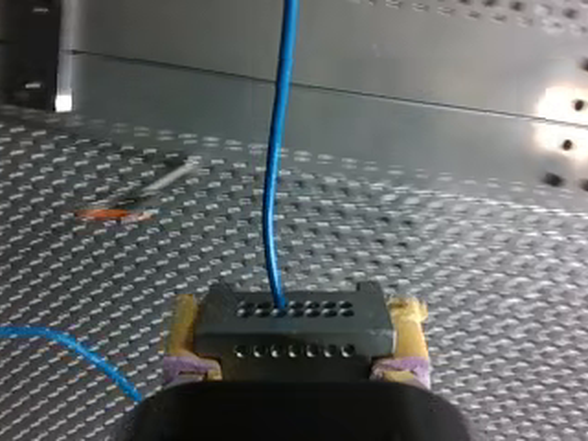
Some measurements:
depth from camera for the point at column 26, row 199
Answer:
About 0.505 m from the camera.
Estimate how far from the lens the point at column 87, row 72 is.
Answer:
It's 0.469 m away.
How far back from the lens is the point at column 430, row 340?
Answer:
About 0.504 m.
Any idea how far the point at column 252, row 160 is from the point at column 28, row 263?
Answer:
Roughly 0.238 m.
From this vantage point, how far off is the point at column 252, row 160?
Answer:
0.474 m or so.
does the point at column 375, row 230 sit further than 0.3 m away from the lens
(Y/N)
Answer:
Y
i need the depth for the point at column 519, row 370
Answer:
I'd say 0.502 m.
